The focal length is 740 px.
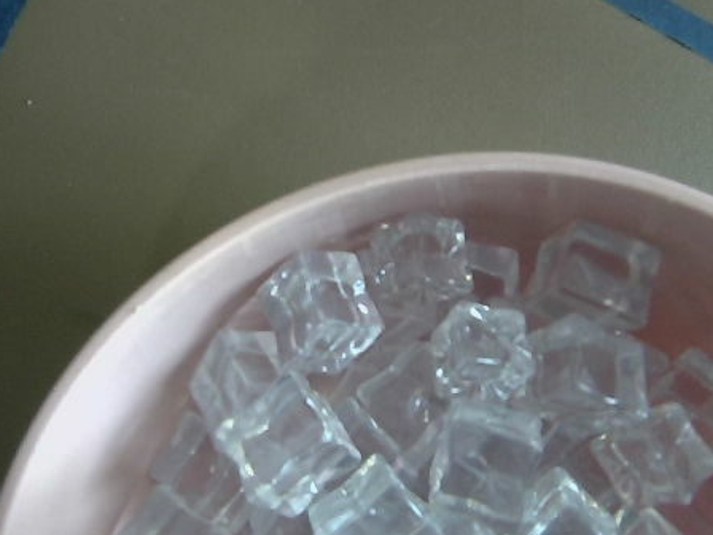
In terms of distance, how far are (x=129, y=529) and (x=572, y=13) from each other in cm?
19.9

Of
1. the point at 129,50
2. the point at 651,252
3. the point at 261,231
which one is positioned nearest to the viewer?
the point at 261,231

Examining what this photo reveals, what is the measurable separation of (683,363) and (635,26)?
11.1 cm

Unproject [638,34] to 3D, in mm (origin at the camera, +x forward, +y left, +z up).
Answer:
(233, -90, 74)

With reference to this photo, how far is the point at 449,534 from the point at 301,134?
126 mm

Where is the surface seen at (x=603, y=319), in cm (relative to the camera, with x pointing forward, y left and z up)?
(18.1, -6.0, -1.2)

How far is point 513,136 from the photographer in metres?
0.235

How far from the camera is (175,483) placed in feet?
0.628

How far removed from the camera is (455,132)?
235 millimetres

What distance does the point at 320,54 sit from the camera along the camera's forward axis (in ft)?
0.760

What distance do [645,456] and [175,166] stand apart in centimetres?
15.8

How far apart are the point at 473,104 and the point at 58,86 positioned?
13.3 centimetres

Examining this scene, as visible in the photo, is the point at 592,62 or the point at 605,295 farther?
the point at 592,62

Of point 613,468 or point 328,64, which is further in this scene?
point 328,64

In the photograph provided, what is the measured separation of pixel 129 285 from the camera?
0.776ft

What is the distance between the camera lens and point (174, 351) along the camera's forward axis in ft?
0.581

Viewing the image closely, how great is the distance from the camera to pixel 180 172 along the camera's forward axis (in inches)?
9.21

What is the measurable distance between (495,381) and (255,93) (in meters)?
0.118

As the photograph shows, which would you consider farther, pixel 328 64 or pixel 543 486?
pixel 328 64

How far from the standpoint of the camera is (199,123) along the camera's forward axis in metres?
0.233

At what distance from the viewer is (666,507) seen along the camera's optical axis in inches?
7.24

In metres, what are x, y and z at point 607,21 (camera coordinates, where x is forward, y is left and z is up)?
(0.233, -0.080, 0.078)

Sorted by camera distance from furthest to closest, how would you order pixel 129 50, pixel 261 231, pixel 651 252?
1. pixel 129 50
2. pixel 651 252
3. pixel 261 231
